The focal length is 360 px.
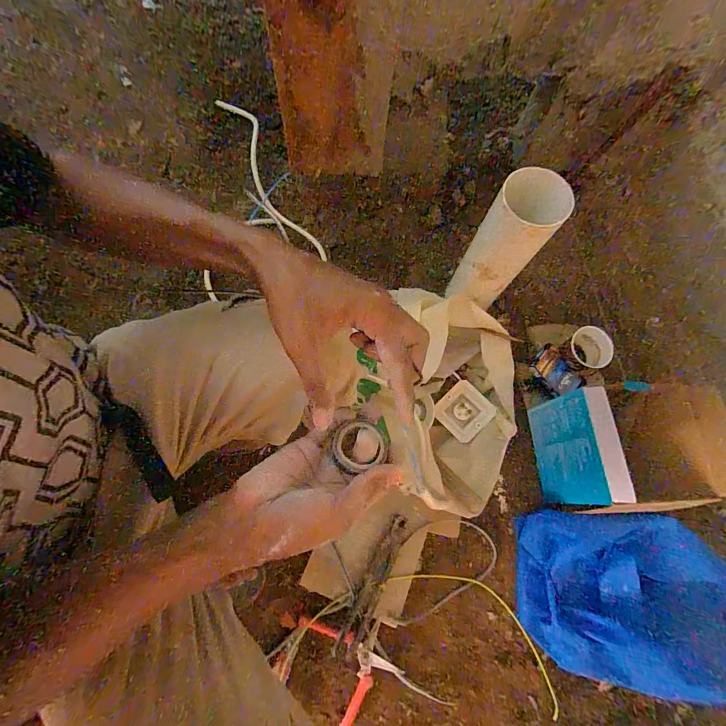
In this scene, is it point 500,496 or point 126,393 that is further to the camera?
point 500,496

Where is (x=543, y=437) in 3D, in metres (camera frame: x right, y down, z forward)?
(0.311, 0.132, 0.605)

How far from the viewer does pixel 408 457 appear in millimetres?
553

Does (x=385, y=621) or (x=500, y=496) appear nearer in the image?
(x=385, y=621)

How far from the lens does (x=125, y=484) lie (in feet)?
1.210

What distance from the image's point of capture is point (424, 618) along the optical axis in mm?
557

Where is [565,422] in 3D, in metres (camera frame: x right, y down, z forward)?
(0.320, 0.098, 0.558)

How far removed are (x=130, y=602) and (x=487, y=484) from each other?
475 mm

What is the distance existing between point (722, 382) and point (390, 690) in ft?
2.500

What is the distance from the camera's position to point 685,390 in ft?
2.160

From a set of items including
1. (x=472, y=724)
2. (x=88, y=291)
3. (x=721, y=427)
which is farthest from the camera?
(x=721, y=427)

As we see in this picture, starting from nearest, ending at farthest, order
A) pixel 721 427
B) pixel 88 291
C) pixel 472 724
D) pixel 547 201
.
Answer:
1. pixel 88 291
2. pixel 547 201
3. pixel 472 724
4. pixel 721 427

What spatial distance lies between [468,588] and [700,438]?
1.642 ft

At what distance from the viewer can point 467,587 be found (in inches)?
23.16

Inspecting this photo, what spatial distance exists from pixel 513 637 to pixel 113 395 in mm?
700

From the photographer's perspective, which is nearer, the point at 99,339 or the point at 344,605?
the point at 99,339

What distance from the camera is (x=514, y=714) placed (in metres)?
0.535

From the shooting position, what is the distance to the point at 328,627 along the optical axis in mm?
549

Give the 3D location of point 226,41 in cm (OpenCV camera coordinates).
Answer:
(-34.5, -80.6, 95.7)

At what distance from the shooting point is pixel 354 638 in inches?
21.22

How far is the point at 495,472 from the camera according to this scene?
0.560 metres

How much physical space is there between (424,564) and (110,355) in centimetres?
55.2

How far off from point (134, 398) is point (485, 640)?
64.7 centimetres
